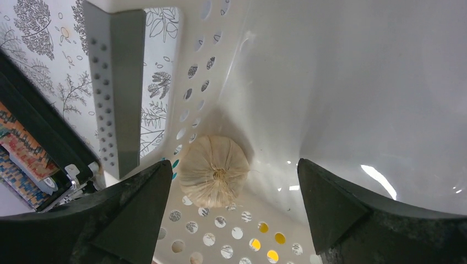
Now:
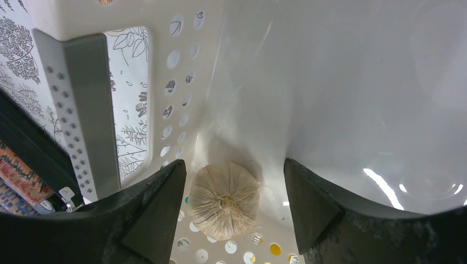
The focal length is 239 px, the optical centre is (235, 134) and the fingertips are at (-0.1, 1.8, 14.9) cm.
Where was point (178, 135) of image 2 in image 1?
[193, 119]
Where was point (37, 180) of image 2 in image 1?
[44, 155]
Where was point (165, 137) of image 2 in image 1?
[183, 120]
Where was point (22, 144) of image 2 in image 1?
[31, 119]
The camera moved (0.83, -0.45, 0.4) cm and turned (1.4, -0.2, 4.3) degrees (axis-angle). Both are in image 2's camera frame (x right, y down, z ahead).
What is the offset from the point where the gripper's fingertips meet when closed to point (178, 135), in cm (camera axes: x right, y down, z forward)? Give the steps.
Match in image 1: (193, 119)
Lens distortion: small
Without the rotation = (193, 119) rotated by (-1.4, 0.2, -4.3) degrees = (193, 128)
Parallax in x = 193 − 178 = 15 px
Pixels from centre = 193 − 235 = -42 px
Depth = (focal length × move right − pixels from centre × move ahead) / parallax = (239 × 0.83 − (-42) × 0.4) / 15 = (198.37 − (-16.8)) / 15 = 215.17 / 15 = 14.3 cm
Right of the camera = (x − centre x) × depth / focal length = (178 − 235) × 14.3 / 239 = -3.4 cm
Down from the camera = (y − centre y) × depth / focal length = (135 − 134) × 14.3 / 239 = 0.1 cm
Offset = (right, down, depth) − fingertips = (-3.4, 0.1, 14.3) − (-0.1, 1.8, 14.9) = (-3.3, -1.7, -0.6) cm
Between the fingers? maybe
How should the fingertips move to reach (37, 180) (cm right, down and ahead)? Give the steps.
Match in image 1: (44, 155)
Lens distortion: small
Without the rotation = (44, 155) rotated by (-1.4, 0.2, -4.3) degrees = (47, 175)
Parallax in x = 47 − 37 = 10 px
Pixels from centre = 47 − 235 = -188 px
Depth = (focal length × move right − pixels from centre × move ahead) / parallax = (239 × 0.83 − (-188) × 0.4) / 10 = (198.37 − (-75.2)) / 10 = 273.57 / 10 = 27.4 cm
Right of the camera ≈ -23.1 cm
Down from the camera ≈ 5.3 cm
Offset = (right, down, depth) − fingertips = (-23.1, 5.3, 27.4) − (-0.1, 1.8, 14.9) = (-23.0, 3.5, 12.5) cm
Between the fingers? no
